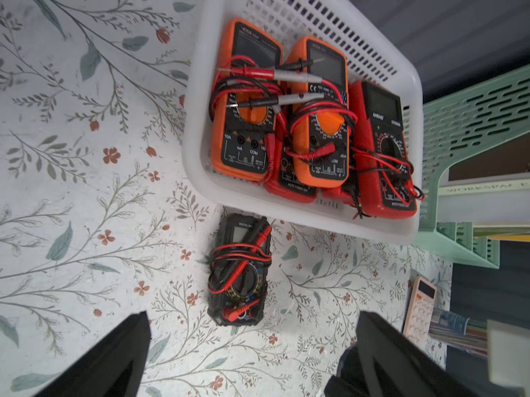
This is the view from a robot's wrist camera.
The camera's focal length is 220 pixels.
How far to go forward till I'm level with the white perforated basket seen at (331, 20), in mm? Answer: 291
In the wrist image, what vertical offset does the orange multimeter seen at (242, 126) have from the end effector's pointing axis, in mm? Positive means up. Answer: 41
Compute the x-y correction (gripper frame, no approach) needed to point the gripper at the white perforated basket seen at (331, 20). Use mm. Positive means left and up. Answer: (-105, 151)
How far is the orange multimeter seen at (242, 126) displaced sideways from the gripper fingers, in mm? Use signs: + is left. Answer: 8
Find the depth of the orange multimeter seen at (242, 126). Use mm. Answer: 259
